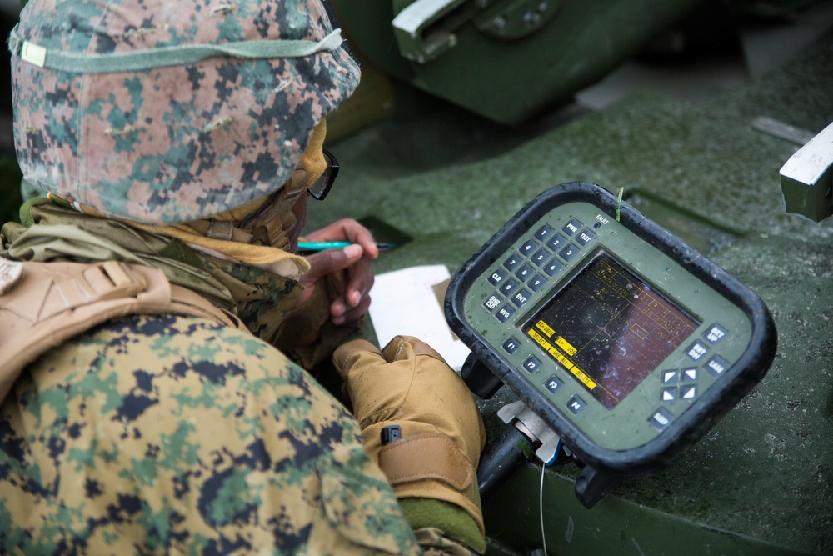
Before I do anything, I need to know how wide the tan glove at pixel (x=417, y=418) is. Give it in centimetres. Probably around 10.6 cm.
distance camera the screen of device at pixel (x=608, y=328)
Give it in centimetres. I'd say 108.8 cm.
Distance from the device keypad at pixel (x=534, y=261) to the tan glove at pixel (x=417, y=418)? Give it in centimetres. About 17.9 cm apart.
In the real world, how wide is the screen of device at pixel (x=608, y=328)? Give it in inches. My estimate is 5.0 in.
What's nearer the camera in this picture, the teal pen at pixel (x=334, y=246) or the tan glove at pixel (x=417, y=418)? The tan glove.
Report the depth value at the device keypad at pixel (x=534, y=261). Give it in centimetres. The depth is 114.2 cm.
